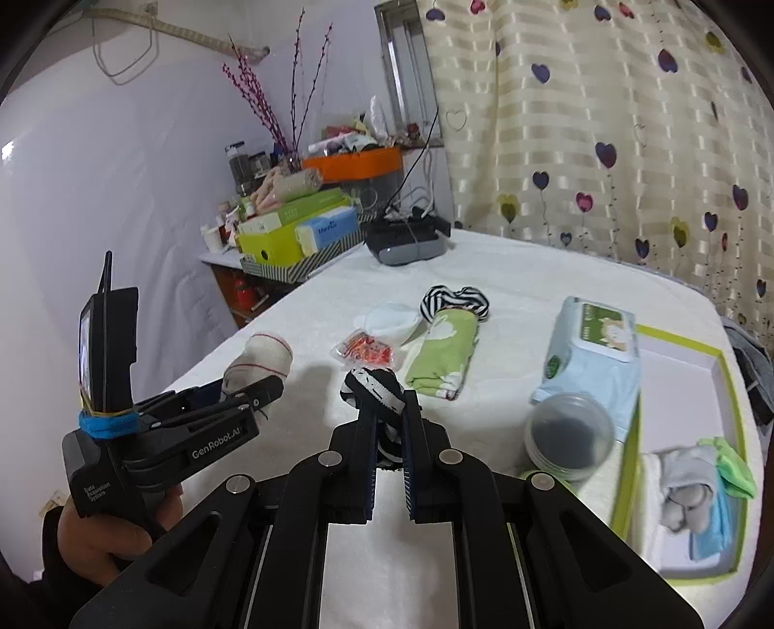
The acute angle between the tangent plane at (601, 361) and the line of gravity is 60°.
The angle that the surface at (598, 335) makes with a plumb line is 84°.
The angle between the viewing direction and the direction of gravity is 56°.
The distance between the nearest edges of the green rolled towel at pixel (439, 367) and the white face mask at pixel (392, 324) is 15mm.
